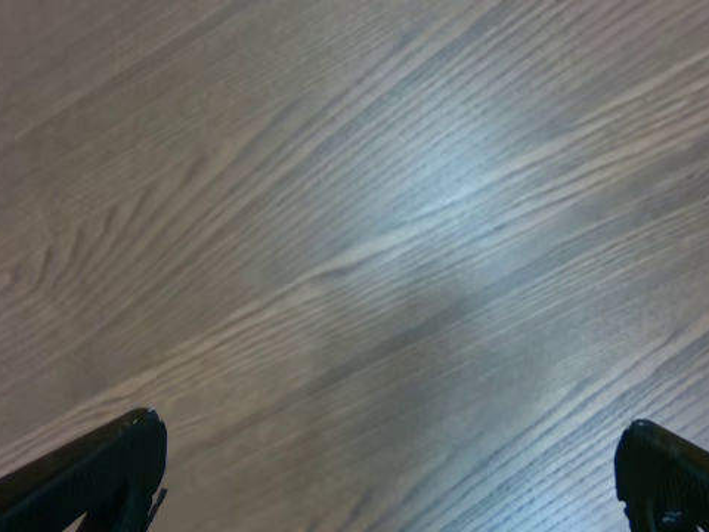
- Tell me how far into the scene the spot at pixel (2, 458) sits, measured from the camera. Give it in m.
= 0.403
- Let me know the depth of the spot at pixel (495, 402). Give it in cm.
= 33.9
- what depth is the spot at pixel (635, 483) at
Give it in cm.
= 8.4
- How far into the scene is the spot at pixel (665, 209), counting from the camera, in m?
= 0.321
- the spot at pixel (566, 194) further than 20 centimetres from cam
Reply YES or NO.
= YES.
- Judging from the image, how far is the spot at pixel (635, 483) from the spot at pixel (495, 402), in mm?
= 267
